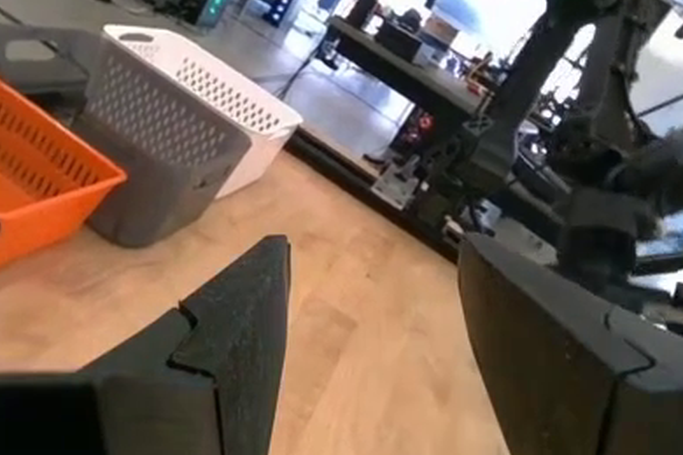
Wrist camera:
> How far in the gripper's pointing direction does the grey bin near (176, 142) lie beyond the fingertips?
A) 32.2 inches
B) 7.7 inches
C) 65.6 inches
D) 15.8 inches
D
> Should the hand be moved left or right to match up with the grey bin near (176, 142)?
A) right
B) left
B
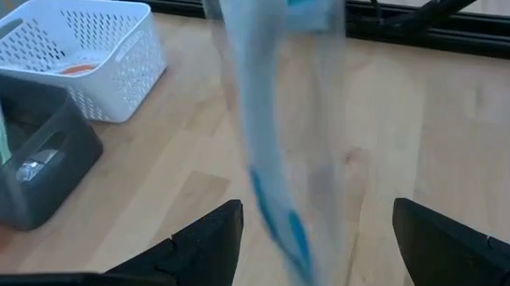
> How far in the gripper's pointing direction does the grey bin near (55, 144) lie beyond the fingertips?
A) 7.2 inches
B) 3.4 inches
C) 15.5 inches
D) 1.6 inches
A
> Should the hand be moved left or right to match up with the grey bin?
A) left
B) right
A
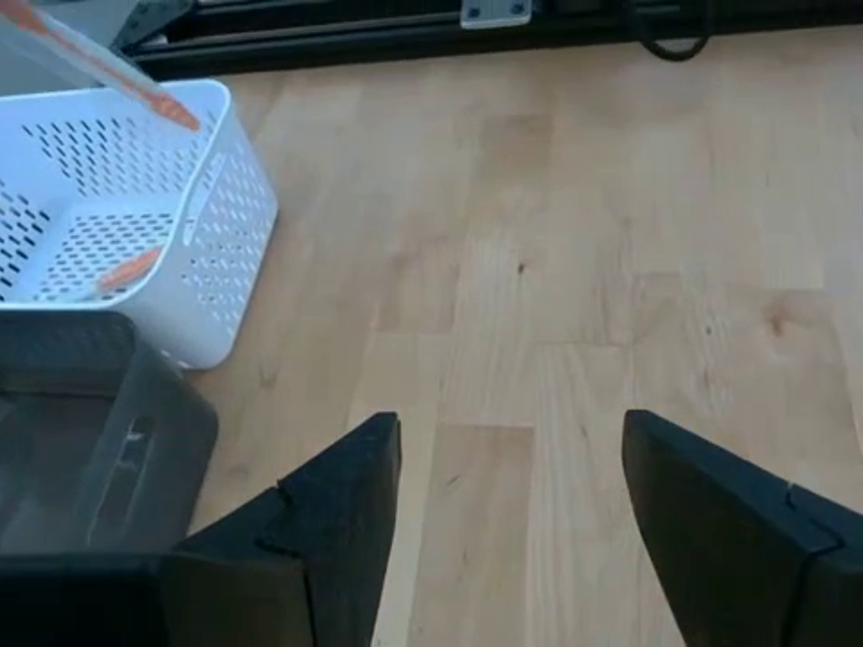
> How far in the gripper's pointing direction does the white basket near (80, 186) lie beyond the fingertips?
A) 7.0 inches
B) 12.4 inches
B
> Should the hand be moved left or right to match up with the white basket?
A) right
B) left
B
